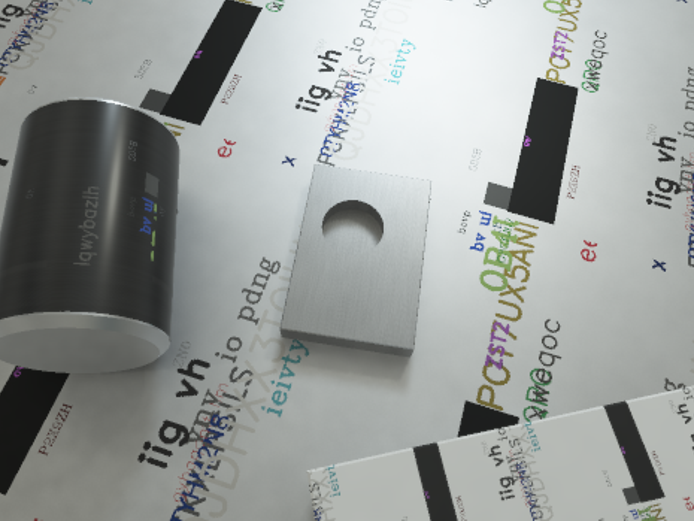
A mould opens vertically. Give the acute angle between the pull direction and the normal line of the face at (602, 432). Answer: 0°
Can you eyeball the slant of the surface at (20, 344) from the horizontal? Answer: 90°
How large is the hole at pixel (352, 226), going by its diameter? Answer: 32 mm
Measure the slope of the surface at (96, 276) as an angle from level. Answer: 27°
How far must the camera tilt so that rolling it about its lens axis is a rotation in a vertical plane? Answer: 66°
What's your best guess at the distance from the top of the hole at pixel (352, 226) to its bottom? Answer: 10 mm
